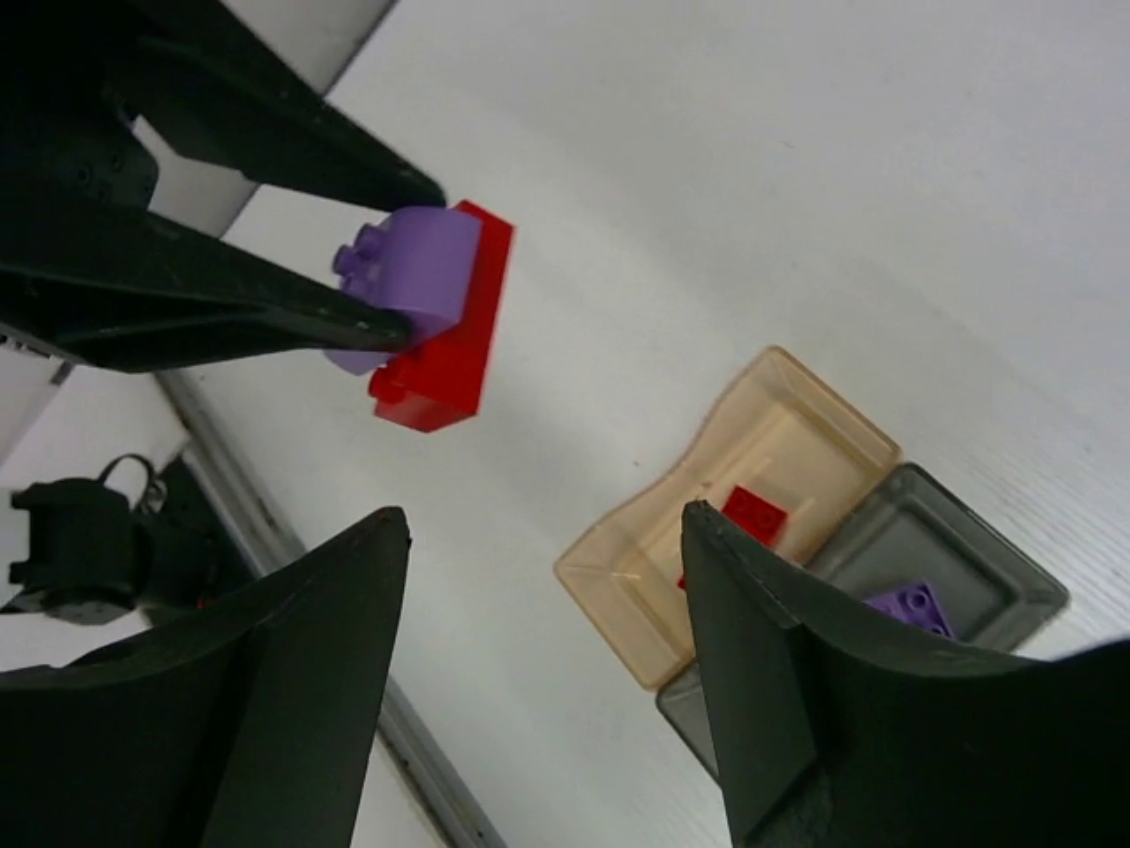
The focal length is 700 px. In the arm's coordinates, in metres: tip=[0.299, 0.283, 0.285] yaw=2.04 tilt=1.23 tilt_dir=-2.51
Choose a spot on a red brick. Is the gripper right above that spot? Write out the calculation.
Red brick: at (444, 341)
Where the gripper would land: (759, 602)
Error right in the picture ≈ -0.034 m
Error up in the picture ≈ 0.052 m
Picture right, in the arm's axes = (cos(yaw), sin(yaw)) = (cos(2.04), sin(2.04)) = (-0.452, 0.892)
Picture up, in the arm's axes = (-sin(yaw), cos(yaw)) = (-0.892, -0.452)
Move = error right × picture right + error up × picture up = -0.034 × (-0.452, 0.892) + 0.052 × (-0.892, -0.452) = (-0.031, -0.054) m
Target = tip + move = (0.299, 0.283) + (-0.031, -0.054) = (0.268, 0.229) m
Length of the move = √((-0.031)² + (-0.054)²) = 0.062 m
Lined up (within 0.02 m)? 0.062 ≥ 0.02, so no
